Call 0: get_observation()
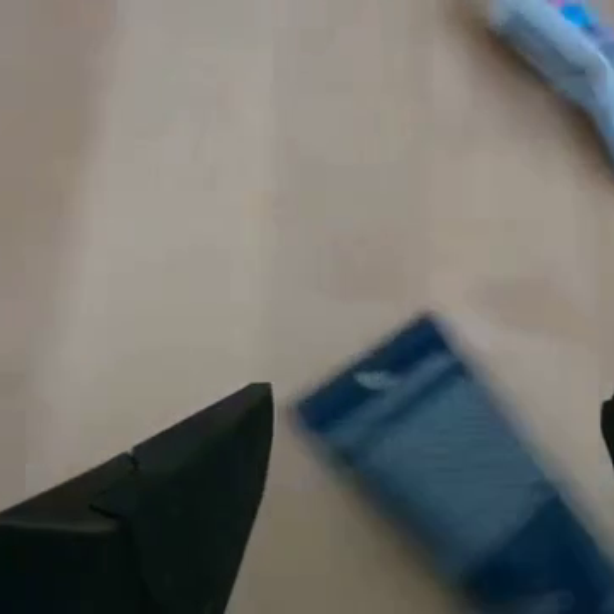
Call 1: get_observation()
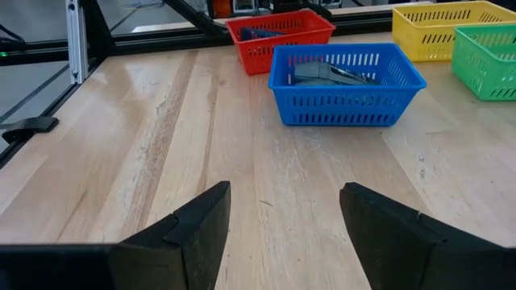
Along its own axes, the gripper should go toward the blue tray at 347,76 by 9 centimetres to the right and 2 centimetres up.
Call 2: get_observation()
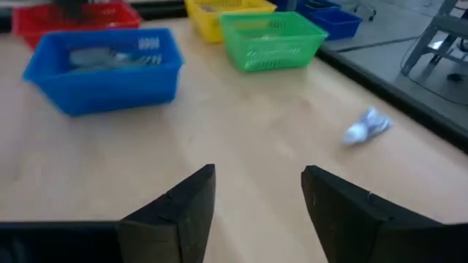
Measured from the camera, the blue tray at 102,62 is 29 centimetres away.
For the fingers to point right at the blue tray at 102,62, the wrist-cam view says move up.
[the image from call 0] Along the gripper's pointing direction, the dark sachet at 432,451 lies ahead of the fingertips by 2 centimetres.
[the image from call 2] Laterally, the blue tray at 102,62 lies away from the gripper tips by 17 centimetres to the left.
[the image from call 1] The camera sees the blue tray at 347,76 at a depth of 31 centimetres.
